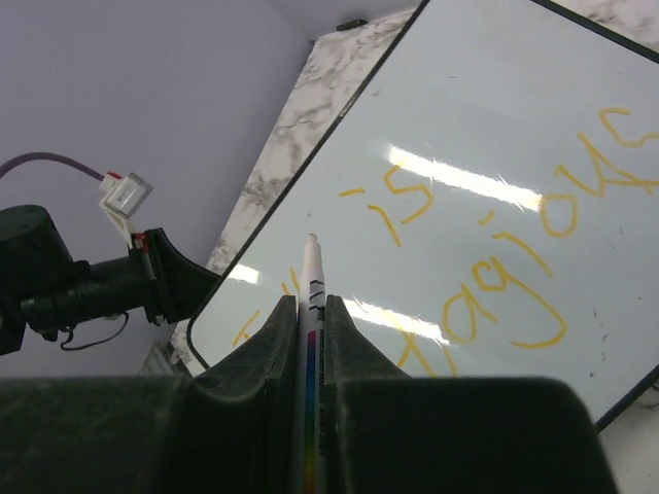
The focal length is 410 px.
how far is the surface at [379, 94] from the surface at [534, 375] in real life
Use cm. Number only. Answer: 24.8
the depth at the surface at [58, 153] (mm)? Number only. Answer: 680
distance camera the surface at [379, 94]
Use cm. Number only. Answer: 33.8
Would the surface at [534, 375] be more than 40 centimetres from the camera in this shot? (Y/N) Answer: N
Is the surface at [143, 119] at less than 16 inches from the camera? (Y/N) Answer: N
